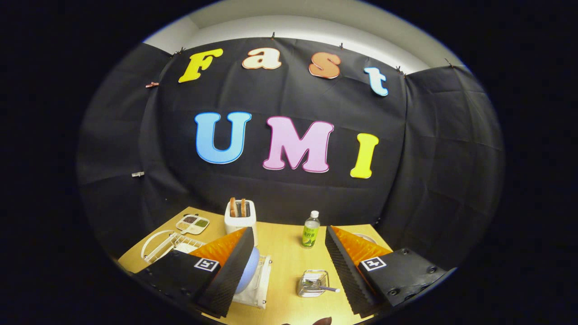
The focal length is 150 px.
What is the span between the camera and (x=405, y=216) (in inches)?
29.34

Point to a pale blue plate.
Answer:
[249,270]

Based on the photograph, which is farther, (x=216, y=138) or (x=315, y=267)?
(x=216, y=138)

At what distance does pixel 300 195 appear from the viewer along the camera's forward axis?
79.7 cm

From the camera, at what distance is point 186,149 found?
0.668 m

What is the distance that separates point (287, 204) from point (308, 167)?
0.851 feet

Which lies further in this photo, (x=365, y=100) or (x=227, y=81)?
(x=365, y=100)

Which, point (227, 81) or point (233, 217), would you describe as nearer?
point (233, 217)

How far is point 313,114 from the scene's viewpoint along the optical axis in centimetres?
72.1

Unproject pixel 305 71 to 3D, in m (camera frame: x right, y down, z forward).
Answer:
(0.069, -0.635, 0.666)

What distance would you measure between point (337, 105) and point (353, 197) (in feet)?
2.086

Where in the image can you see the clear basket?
(313, 283)

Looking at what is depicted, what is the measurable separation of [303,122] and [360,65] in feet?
2.243

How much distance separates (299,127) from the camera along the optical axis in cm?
72.5

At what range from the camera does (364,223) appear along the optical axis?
908 mm

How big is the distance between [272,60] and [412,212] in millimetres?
1416

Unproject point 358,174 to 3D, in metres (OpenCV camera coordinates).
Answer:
(0.388, 0.038, 0.819)

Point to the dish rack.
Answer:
(259, 289)

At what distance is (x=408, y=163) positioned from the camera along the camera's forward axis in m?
0.794

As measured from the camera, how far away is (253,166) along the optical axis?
28.96 inches
